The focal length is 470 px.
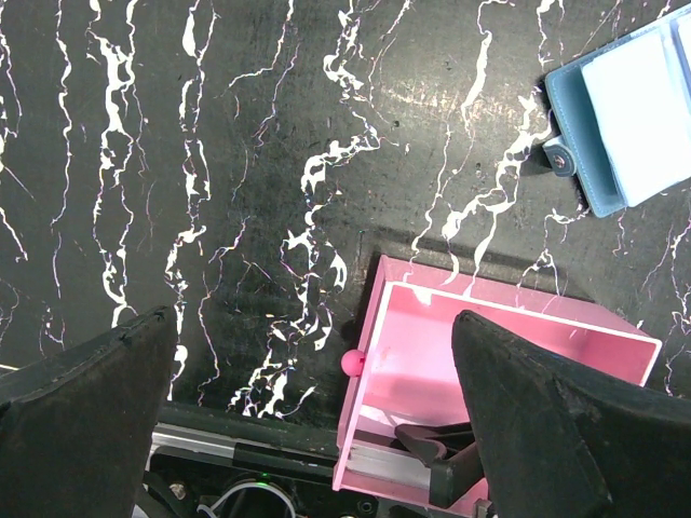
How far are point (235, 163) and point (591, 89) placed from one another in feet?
0.776

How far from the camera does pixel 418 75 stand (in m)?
0.318

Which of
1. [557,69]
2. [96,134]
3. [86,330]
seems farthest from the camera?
[86,330]

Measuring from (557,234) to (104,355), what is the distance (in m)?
0.319

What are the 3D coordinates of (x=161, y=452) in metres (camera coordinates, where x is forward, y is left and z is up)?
(0.394, 0.160, -0.169)

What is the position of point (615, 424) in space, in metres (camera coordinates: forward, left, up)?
(0.070, -0.040, -0.024)

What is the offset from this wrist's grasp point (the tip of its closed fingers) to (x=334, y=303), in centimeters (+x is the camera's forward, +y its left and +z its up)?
(20.8, -0.2, -1.5)

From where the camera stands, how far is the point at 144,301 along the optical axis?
14.21 inches

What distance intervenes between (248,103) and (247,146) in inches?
1.16

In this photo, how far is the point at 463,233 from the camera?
34.3 cm

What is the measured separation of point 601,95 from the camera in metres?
0.297

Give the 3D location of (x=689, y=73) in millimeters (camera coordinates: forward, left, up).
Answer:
(306, -218, 117)

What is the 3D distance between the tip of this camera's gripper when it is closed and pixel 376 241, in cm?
20.2

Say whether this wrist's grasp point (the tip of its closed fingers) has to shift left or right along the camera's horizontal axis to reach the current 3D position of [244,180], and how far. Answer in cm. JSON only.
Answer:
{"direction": "left", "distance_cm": 6.3}

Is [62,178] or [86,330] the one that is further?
[86,330]

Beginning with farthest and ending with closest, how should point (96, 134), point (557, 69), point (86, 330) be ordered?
point (86, 330) → point (96, 134) → point (557, 69)

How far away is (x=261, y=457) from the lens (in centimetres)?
39.6

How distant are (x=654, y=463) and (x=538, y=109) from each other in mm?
303

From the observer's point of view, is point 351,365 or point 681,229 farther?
point 681,229

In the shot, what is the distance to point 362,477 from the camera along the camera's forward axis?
32.5 centimetres

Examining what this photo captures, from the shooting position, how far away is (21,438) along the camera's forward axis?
0.230ft

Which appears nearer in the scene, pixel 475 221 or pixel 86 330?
pixel 475 221

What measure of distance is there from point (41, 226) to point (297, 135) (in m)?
0.213

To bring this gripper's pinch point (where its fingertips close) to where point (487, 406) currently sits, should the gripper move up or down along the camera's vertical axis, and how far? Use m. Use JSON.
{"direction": "down", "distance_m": 0.018}

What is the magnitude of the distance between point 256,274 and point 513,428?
271 mm

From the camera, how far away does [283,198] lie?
0.340 metres

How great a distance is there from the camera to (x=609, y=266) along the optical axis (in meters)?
0.346
